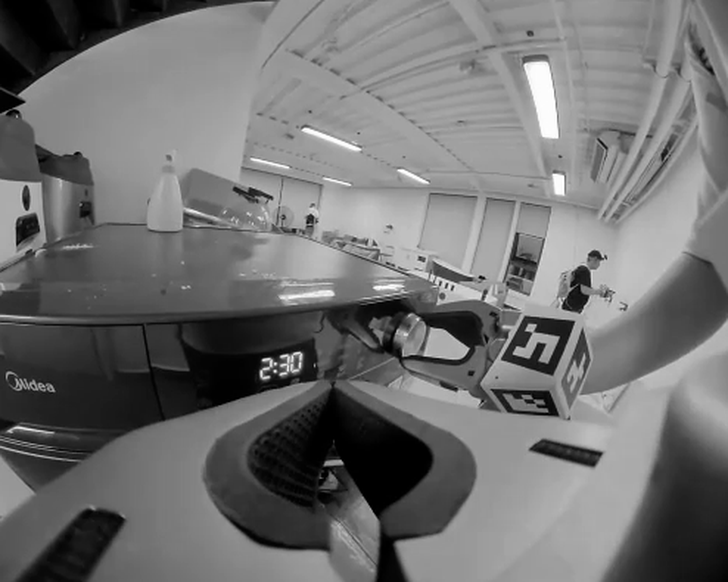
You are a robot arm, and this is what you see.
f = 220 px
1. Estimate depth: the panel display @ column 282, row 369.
17.9 centimetres, roughly.
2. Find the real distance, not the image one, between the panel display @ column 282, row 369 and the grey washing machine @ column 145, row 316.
The distance is about 11.4 centimetres.
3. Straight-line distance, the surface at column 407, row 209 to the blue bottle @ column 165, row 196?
Best guess: 520.0 centimetres.
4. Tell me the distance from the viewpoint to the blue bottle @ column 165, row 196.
About 33.6 centimetres.
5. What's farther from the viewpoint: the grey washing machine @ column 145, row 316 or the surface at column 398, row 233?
The surface at column 398, row 233, it's more distant.
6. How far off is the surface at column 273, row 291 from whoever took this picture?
I'd say 19.2 centimetres.
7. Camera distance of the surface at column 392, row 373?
About 32.2 centimetres.
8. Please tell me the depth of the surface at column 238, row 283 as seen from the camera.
The surface at column 238, row 283 sits about 18.9 centimetres away.
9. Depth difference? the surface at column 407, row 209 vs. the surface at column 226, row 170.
The surface at column 407, row 209 is 371.3 centimetres farther back.
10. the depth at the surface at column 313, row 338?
19.3 centimetres.
